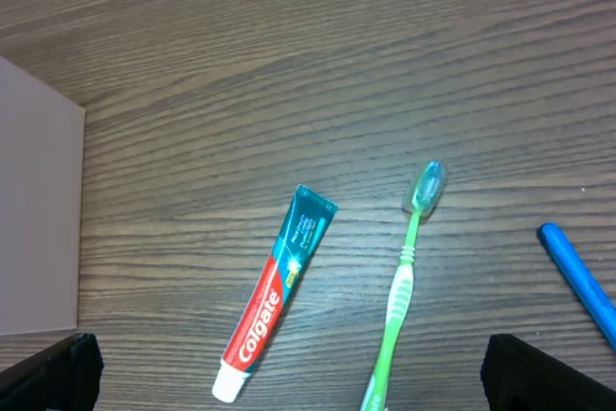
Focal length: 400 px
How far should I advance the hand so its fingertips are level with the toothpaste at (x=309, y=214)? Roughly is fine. 17 cm in the pointing direction.
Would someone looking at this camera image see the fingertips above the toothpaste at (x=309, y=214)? Nope.
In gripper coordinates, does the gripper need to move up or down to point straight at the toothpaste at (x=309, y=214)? Move down.
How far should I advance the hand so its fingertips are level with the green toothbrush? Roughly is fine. 16 cm in the pointing direction.
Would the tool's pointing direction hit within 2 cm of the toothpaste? Nope.
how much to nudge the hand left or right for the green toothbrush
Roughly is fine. My estimate is 9 cm to the right.
